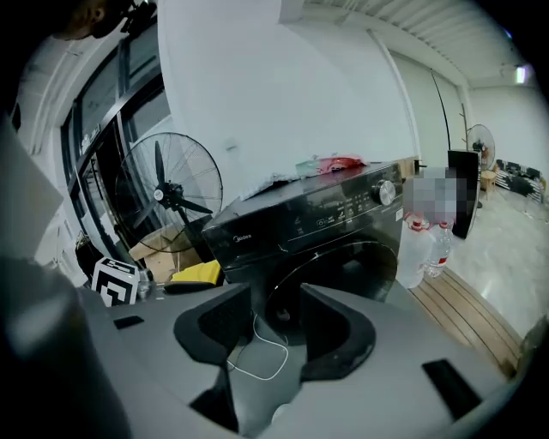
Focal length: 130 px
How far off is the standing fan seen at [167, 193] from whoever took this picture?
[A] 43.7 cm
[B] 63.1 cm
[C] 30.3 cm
B
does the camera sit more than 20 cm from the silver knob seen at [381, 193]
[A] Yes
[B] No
A
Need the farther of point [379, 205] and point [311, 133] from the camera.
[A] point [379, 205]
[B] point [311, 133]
B
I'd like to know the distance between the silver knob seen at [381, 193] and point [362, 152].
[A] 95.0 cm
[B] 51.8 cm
A
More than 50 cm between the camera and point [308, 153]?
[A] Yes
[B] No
A
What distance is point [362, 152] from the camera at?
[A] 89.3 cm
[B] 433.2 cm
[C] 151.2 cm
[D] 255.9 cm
A
